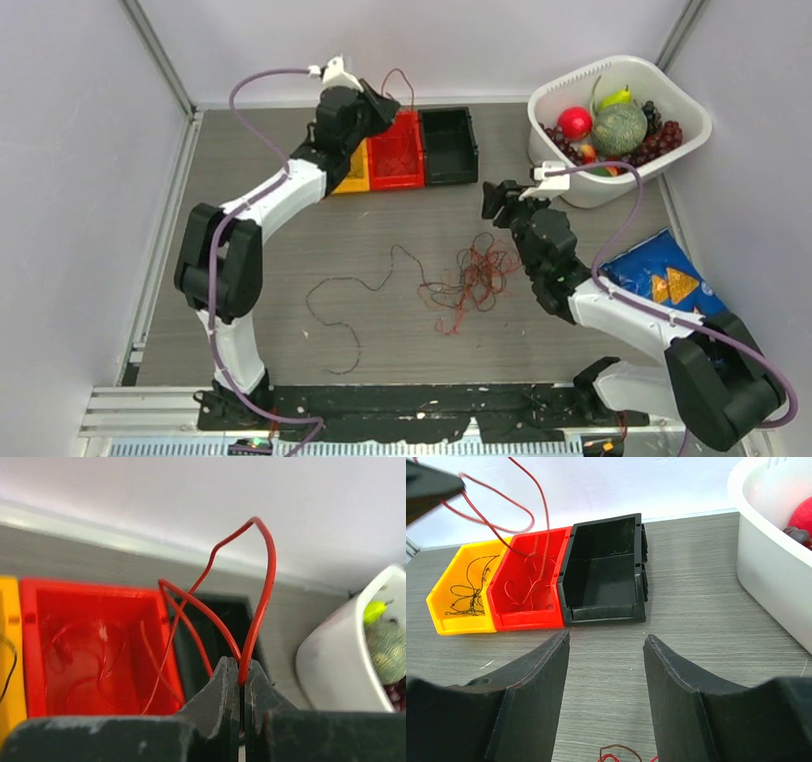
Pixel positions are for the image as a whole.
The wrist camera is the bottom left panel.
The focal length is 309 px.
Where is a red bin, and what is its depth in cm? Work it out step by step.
Position in the image: (82, 589)
Opposite edges: (23, 648), (166, 644)
Size in pixels = sqrt((166 - 23)**2 + (648 - 644)**2) = 143 px
Actual size ~ 11.3 cm
Distance = focal length * actual size / size in pixels = 309 * 11.3 / 143 = 24.4 cm
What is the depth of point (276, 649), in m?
0.512
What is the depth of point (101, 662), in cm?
32.1
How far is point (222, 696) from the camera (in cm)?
9.6
